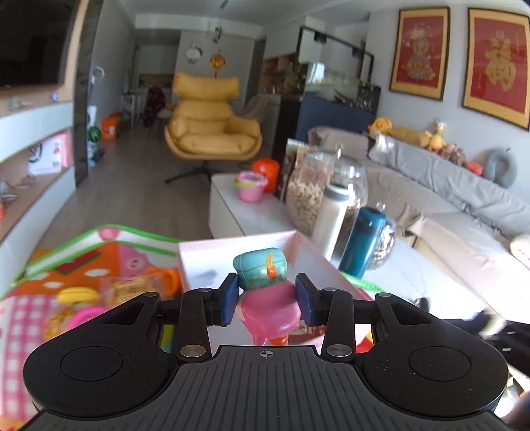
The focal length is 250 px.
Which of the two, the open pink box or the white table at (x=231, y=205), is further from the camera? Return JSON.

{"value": "white table"}

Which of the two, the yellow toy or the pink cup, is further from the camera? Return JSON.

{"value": "pink cup"}

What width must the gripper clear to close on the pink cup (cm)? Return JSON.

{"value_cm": 11.0}

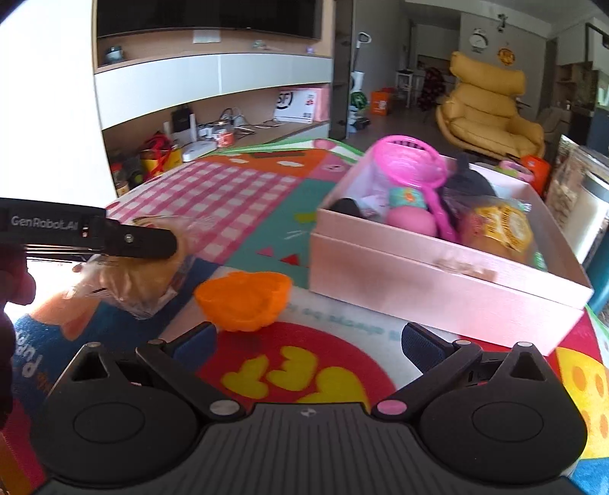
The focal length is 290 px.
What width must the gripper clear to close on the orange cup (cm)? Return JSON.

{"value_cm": 3.7}

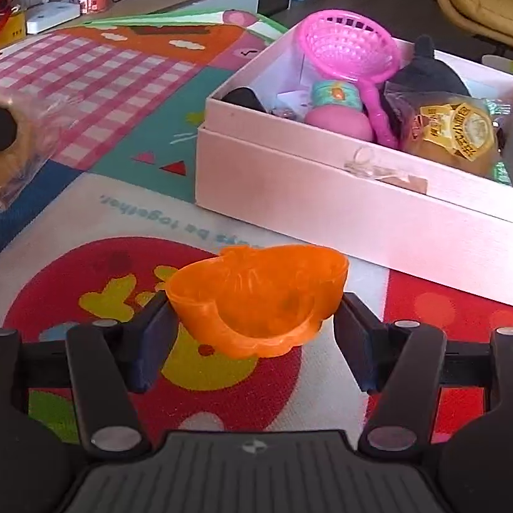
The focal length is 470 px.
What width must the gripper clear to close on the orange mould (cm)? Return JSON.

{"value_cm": 3.0}

